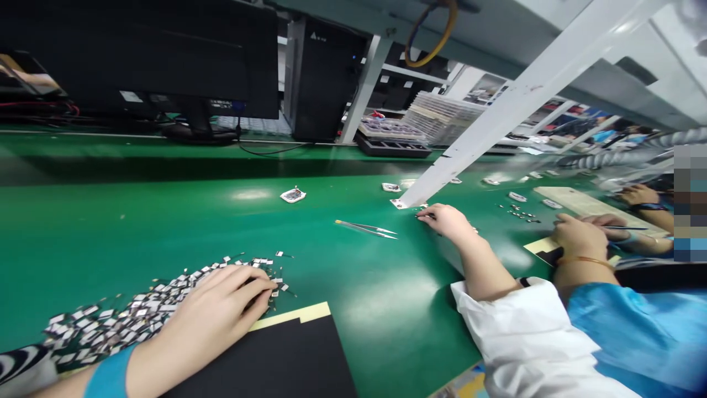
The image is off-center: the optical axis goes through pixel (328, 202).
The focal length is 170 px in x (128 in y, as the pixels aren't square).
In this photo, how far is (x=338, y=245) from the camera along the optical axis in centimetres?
29.2

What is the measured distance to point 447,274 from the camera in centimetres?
29.9

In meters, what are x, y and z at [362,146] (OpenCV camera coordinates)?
(0.130, -0.285, 0.657)

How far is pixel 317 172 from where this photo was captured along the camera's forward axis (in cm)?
80.8

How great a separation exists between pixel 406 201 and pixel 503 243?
0.251m

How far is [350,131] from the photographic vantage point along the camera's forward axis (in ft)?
2.056

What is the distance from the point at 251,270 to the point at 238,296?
40 millimetres

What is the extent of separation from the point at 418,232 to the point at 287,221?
0.879 feet

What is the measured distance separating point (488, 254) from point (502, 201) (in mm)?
419

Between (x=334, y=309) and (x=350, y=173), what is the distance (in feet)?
2.163

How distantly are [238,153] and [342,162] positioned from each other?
0.393 metres

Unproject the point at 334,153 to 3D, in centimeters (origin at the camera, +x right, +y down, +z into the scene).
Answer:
(2.3, -26.2, 69.7)

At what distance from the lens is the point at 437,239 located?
353mm

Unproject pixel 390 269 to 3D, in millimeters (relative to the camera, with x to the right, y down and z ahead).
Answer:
(102, 145, 281)

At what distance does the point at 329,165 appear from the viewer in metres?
0.751

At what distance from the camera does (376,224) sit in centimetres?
34.9

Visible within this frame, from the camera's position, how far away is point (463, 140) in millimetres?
285

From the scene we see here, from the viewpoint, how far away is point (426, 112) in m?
0.821
